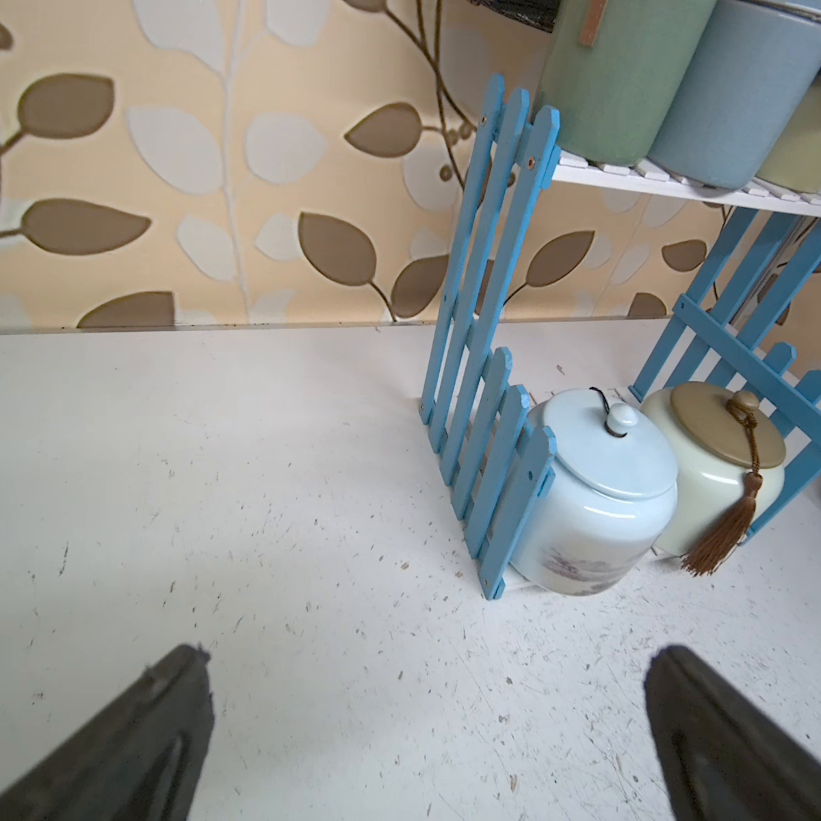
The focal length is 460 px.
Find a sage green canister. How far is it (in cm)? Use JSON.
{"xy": [623, 44], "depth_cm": 23.6}
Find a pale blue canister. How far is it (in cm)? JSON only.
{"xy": [765, 44], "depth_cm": 25.0}
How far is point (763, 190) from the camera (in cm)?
32.5
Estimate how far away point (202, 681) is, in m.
0.09
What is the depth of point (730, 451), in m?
0.36
